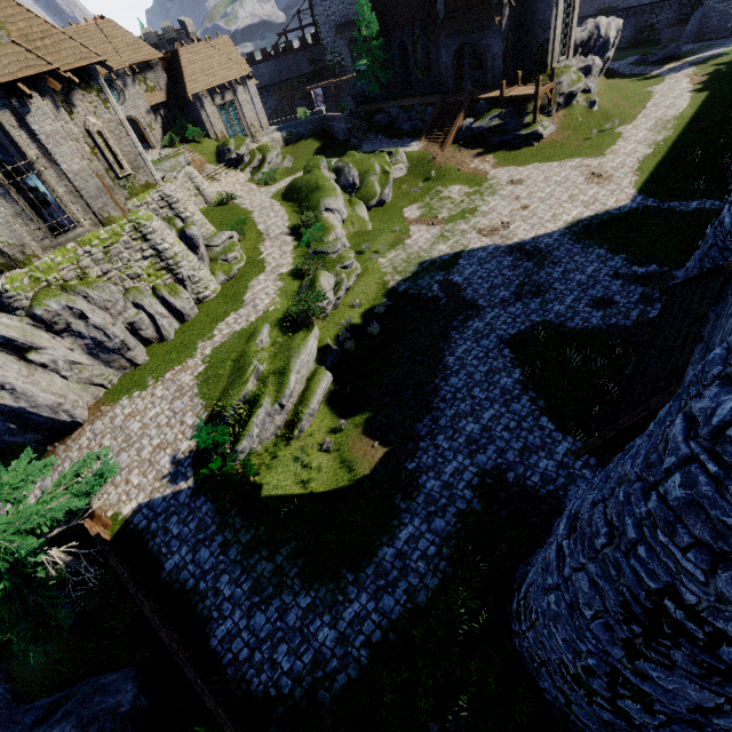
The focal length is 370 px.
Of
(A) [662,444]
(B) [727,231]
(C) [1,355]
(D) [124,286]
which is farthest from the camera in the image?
(D) [124,286]

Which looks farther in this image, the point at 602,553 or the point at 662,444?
the point at 602,553

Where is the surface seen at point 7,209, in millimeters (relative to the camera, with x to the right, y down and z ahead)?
(-14833, -6458, 15141)

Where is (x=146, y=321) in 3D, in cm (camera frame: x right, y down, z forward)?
(-1102, -222, 1842)

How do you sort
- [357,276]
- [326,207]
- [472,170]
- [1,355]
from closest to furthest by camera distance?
[1,355] < [357,276] < [326,207] < [472,170]

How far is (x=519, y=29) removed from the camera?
32.2 metres

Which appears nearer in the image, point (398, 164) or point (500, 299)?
point (500, 299)

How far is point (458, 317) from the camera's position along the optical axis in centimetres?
1898

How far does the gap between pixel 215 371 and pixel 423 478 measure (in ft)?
33.2

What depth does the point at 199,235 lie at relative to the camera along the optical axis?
67.8ft

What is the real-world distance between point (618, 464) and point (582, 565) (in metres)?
1.70

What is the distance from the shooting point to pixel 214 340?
18.1 meters

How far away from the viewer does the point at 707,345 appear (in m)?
7.25

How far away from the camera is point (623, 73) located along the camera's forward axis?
42.2m

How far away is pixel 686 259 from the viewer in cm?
1823

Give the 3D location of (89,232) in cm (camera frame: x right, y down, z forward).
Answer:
(-1312, -633, 1739)

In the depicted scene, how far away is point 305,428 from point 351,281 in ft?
31.6

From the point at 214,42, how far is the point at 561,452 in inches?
1930

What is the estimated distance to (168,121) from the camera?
117ft

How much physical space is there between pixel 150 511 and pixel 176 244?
13.5 metres

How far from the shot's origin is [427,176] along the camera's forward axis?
31.8 meters

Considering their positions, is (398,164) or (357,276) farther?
(398,164)

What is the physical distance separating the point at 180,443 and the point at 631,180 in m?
31.2
